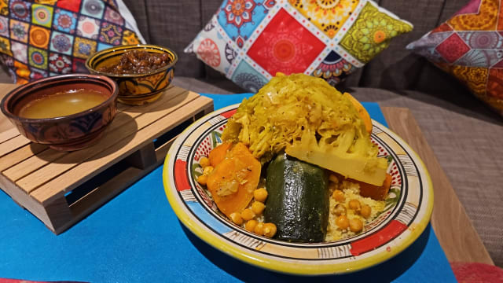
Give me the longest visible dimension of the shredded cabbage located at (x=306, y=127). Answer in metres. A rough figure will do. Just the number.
0.17
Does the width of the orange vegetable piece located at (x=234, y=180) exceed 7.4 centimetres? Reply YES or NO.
NO
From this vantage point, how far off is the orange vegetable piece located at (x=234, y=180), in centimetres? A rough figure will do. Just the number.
45
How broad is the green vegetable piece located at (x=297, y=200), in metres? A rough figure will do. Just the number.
0.07
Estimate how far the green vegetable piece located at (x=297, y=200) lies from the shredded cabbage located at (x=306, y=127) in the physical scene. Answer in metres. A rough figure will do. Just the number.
0.08
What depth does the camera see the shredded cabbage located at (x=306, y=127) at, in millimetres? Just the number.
437
